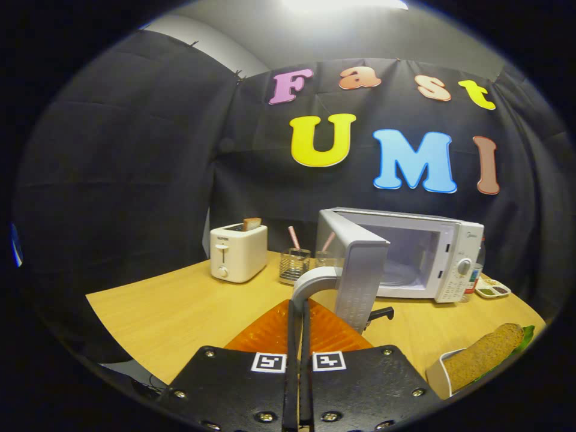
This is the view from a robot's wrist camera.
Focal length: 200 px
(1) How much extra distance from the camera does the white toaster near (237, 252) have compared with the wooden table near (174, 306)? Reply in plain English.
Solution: The white toaster near (237, 252) is farther by 7 in.
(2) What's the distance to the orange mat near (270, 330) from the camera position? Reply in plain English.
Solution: 4 in or so.
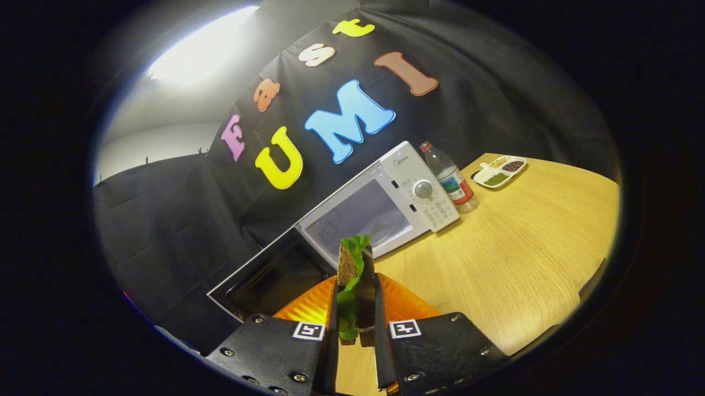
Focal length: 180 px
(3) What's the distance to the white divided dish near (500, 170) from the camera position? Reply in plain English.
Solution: 15 in or so.
